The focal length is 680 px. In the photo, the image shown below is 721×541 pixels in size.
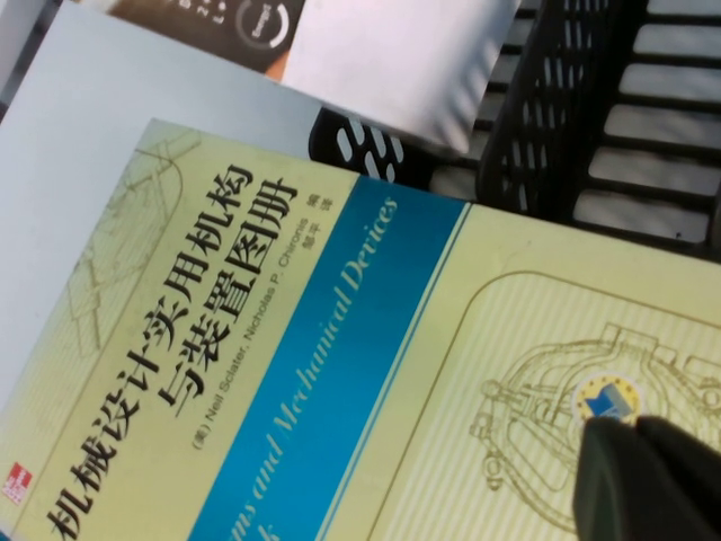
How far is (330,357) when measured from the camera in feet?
0.724

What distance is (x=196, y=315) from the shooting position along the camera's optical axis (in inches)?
9.86

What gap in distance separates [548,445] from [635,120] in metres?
0.221

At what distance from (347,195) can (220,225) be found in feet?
0.175

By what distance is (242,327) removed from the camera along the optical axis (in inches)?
9.44

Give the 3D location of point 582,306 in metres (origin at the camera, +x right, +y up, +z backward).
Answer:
(0.063, -0.006, -0.191)

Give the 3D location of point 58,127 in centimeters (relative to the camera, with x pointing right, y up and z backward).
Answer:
(-22.9, 12.0, -52.5)

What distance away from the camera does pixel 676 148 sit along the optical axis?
1.079 feet

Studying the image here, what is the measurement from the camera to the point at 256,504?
21.5 cm

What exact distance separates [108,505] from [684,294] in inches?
7.75

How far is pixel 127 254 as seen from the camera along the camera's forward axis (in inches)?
10.88

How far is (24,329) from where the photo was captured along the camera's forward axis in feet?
1.553

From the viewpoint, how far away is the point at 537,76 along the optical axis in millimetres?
276

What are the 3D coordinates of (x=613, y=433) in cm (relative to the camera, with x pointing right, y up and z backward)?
(3.9, -2.3, -10.6)

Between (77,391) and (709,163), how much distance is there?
0.963ft

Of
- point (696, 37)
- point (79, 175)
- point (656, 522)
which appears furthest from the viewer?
point (79, 175)

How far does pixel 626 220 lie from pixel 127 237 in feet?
0.745

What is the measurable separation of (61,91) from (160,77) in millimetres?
98

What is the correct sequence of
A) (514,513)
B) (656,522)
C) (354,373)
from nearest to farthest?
(656,522) < (514,513) < (354,373)

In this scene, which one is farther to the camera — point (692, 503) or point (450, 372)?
point (450, 372)

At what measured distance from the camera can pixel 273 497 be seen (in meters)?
0.213

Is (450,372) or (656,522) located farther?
(450,372)

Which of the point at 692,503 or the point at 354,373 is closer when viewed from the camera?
the point at 692,503
